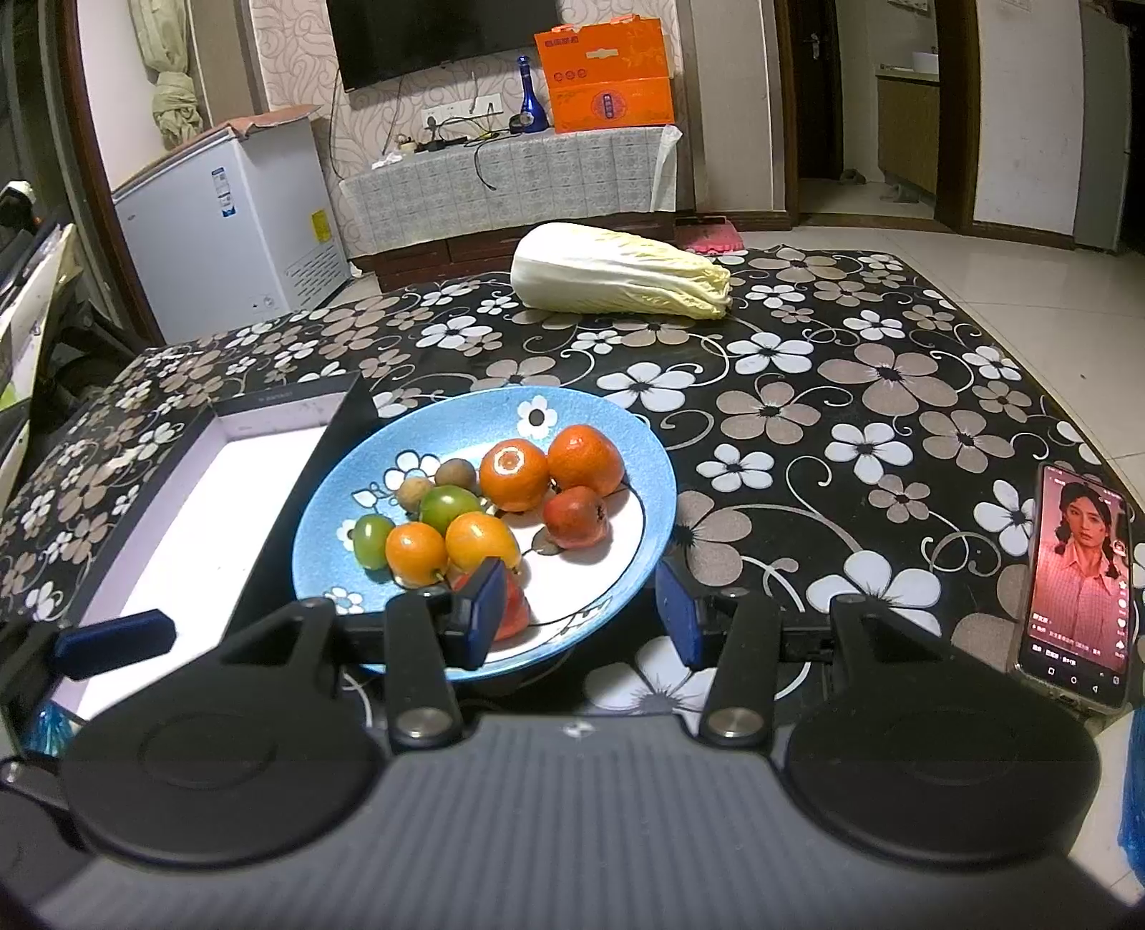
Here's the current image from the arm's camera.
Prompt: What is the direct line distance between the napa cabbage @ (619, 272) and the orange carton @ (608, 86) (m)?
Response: That's roughly 1.43 meters.

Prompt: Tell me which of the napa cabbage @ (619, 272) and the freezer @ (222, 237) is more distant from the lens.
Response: Looks like the freezer.

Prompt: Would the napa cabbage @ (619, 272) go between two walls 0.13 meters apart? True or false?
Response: true

